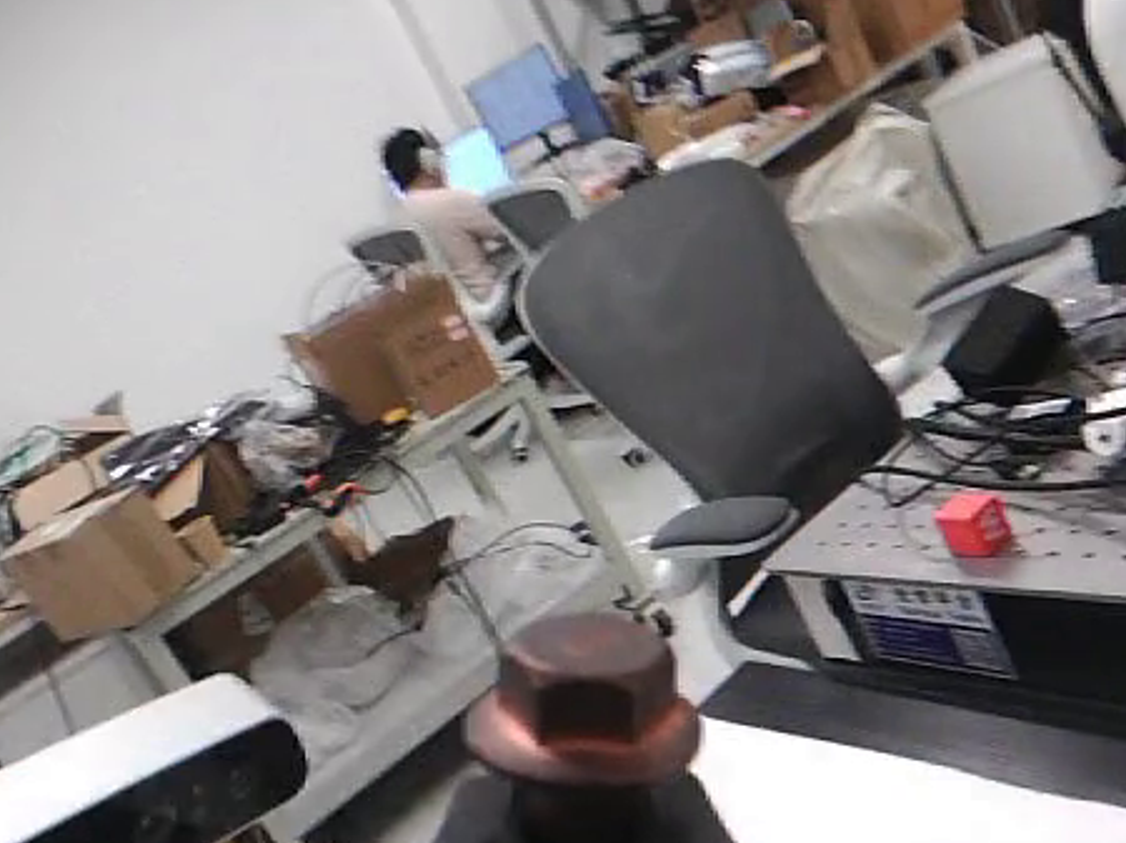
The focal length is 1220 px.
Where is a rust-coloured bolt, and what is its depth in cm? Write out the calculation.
Position in the image: (584, 709)
Endpoints: (584, 616), (584, 784)
Size in the image = 784 - 616 = 168 px
Real size ≈ 1.4 cm
Depth = focal length × real size / size in the image = 1220 × 1.4 / 168 = 10.2 cm
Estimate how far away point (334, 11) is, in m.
3.73
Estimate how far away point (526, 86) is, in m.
3.82
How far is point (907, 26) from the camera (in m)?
3.65
